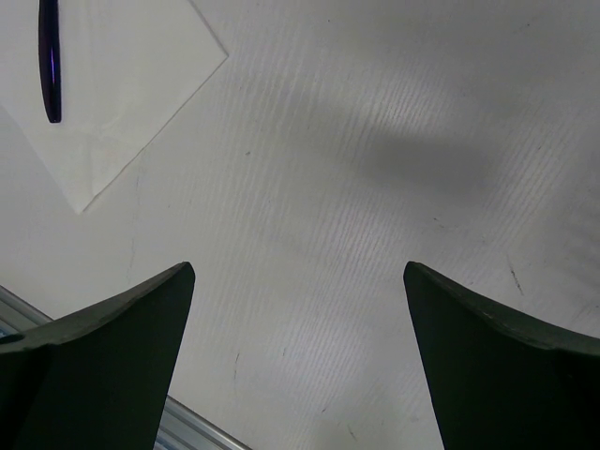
### Moving the dark purple serrated knife at (49, 44) the least distance sideways to touch a side border, which border, right or left, would it touch?
left

### In an image editor, if I drag the gripper horizontally until it overlaps the dark purple serrated knife at (49, 44), which direction, right or left, do I drag?
left

